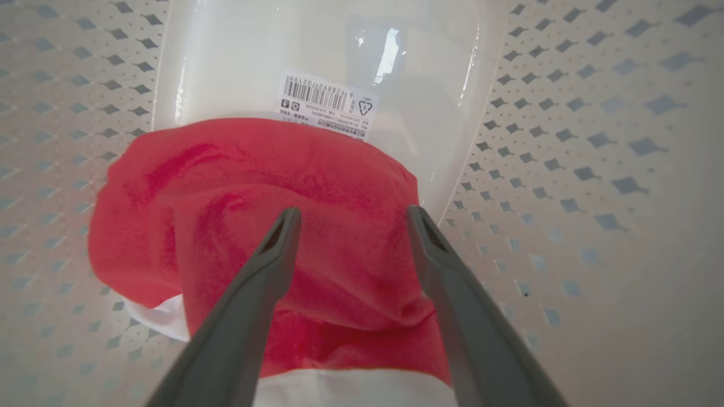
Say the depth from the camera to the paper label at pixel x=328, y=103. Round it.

17 cm.

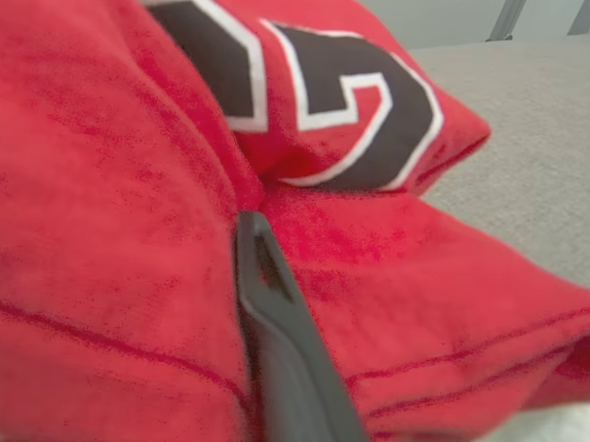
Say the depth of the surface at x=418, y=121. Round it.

12 cm.

